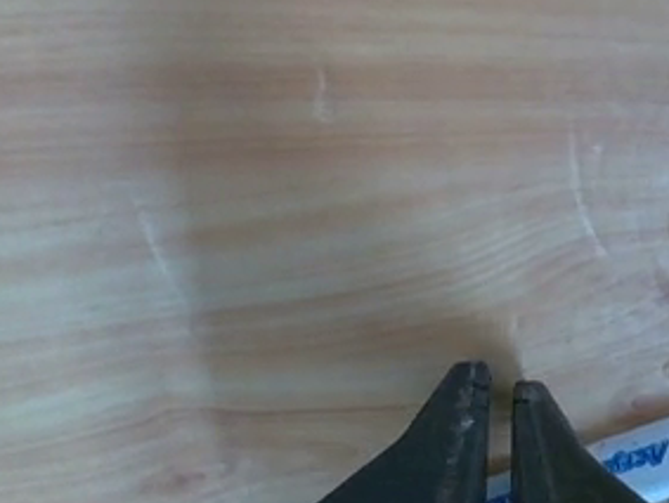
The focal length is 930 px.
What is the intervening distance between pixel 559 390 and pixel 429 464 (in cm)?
5.8

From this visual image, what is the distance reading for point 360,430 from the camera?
152 mm

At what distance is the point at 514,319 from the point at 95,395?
2.60 inches

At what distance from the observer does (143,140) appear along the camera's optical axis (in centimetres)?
13.9

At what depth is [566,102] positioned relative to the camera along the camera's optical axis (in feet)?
0.451

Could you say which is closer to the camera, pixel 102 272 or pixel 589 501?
pixel 589 501

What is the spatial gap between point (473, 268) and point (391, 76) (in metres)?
0.032

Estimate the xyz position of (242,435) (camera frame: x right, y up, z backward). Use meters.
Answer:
(-0.014, -0.029, -0.152)

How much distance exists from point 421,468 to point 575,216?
0.198 ft

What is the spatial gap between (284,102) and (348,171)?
0.014m

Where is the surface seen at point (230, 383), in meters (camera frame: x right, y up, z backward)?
(-0.016, -0.021, -0.149)

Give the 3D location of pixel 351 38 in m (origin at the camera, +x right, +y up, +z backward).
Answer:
(0.003, 0.031, -0.135)

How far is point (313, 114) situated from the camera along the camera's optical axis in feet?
0.454

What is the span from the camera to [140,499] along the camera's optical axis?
155 millimetres

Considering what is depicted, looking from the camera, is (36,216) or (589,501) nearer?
(589,501)

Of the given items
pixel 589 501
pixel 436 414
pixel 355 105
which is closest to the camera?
pixel 589 501

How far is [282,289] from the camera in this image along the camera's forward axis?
145mm

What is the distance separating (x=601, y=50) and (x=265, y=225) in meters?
0.057

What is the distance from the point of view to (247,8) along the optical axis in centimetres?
13.4

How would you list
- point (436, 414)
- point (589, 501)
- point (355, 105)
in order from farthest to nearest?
point (355, 105), point (436, 414), point (589, 501)

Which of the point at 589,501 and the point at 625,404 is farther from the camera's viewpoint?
the point at 625,404

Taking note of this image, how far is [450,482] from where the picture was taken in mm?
94

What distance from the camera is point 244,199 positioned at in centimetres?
14.2
